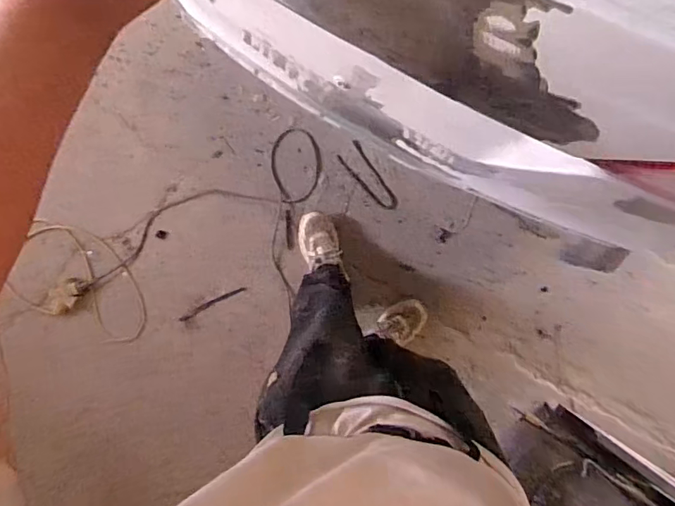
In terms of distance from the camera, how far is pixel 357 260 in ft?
4.676

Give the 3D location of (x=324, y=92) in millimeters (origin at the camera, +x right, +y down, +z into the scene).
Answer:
(-19, -240, 730)

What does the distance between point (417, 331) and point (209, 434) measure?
72.3 cm

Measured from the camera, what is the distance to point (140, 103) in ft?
4.917

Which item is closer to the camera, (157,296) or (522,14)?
(522,14)

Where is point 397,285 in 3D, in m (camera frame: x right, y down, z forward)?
(0.176, 0.096, 1.432)

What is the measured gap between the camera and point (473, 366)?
1.438m

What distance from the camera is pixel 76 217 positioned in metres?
1.484

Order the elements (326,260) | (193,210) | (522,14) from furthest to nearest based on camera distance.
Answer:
(193,210) → (326,260) → (522,14)

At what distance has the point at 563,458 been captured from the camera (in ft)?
4.344

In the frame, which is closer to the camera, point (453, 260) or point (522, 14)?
point (522, 14)

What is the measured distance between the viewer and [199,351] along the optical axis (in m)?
1.506

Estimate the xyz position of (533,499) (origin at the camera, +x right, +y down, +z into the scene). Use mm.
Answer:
(544, 684, 1357)

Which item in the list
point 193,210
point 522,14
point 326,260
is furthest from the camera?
point 193,210

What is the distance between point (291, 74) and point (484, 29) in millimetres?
460

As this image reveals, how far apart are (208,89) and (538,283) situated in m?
1.148

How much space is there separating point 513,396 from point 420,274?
0.449 m

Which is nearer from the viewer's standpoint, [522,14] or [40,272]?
[522,14]

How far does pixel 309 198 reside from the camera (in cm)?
146.2

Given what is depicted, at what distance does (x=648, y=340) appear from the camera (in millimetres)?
1453

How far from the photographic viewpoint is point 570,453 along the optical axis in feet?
4.309

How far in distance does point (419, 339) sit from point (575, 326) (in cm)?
47.3

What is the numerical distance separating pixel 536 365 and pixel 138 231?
1.264 m
